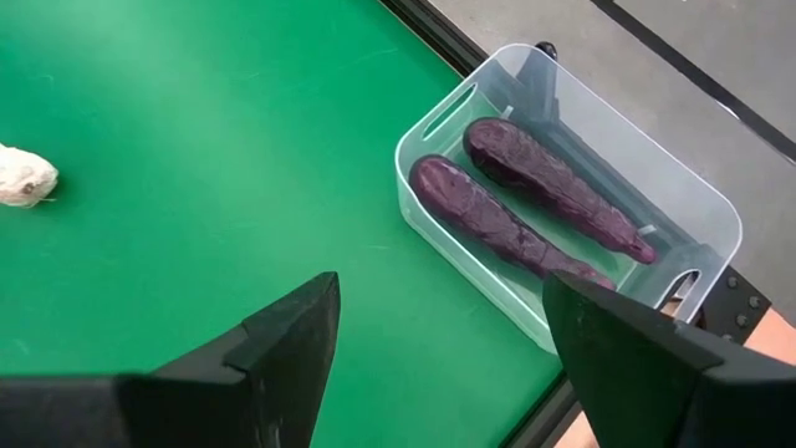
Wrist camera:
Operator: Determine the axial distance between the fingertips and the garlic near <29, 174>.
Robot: Roughly 0.172 meters.
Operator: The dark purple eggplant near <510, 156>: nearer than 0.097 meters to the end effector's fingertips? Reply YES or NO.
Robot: NO.
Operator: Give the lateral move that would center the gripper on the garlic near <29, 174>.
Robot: Left: 0.264 meters.
